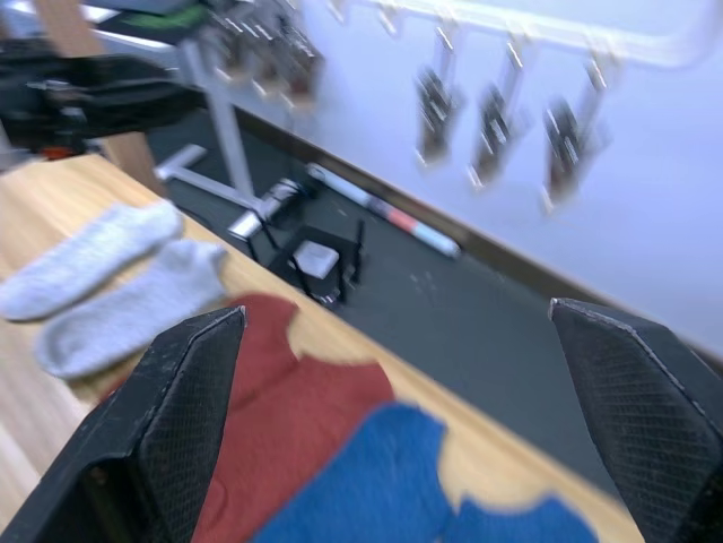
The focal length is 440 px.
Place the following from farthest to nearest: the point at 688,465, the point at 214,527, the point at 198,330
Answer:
the point at 214,527 > the point at 198,330 > the point at 688,465

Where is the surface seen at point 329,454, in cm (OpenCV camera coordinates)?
(-2.5, 13.9, 33.0)

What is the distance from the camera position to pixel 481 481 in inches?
12.43

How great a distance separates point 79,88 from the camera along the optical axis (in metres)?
0.24

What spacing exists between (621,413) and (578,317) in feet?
0.08

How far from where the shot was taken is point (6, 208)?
0.53m

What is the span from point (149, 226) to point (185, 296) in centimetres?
11.4

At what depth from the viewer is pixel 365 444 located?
1.097 feet

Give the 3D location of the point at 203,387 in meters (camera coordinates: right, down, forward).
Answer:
(-0.029, 0.021, 0.079)

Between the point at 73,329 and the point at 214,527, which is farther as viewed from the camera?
the point at 73,329

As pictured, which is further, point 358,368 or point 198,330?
point 358,368

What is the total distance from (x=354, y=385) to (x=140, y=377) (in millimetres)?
311

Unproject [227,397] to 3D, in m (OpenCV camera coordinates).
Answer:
(-0.029, 0.028, 0.094)

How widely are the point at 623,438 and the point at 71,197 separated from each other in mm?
627

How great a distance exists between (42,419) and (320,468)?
22.8 centimetres

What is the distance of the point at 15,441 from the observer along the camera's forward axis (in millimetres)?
337

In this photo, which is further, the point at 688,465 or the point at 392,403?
the point at 392,403

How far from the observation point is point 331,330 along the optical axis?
0.41m

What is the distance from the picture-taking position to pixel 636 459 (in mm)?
74

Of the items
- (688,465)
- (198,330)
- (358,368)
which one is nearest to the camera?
(688,465)

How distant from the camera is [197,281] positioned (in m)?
0.43

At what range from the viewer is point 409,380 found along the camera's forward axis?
0.37 metres

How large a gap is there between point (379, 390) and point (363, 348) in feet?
0.15
